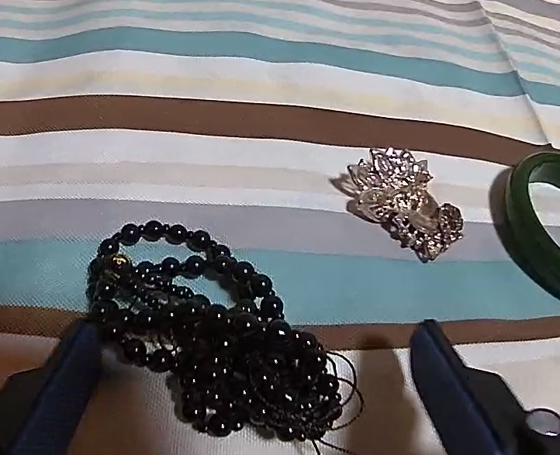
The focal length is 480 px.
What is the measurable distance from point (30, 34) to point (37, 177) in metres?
0.099

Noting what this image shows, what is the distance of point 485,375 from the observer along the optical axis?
0.089 metres

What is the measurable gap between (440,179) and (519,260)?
1.71 inches

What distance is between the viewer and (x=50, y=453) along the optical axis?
7.6cm

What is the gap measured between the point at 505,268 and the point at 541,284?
1.6cm

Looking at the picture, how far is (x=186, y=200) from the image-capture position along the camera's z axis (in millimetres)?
153

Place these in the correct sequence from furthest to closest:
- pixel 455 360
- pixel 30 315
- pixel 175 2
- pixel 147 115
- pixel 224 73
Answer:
pixel 175 2
pixel 224 73
pixel 147 115
pixel 30 315
pixel 455 360

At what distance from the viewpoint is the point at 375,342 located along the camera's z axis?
132 millimetres

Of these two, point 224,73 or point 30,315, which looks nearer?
point 30,315

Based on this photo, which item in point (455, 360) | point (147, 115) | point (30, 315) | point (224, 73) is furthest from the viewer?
point (224, 73)

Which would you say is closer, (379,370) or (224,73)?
(379,370)

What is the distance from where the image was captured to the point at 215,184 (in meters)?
0.158

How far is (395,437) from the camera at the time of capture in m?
0.114

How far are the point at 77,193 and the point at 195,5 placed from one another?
0.127 meters

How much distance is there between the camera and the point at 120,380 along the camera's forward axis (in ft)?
0.365

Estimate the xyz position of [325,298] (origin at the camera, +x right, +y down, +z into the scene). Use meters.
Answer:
(0.013, 0.021, 0.139)

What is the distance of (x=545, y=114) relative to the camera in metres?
0.216

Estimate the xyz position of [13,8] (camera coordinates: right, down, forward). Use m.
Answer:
(-0.143, -0.117, 0.209)

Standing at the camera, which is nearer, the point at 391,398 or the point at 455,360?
the point at 455,360

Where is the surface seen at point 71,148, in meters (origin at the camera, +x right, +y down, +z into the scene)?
(-0.075, -0.028, 0.159)

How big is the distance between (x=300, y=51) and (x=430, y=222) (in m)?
0.102

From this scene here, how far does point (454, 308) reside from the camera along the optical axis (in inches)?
5.64
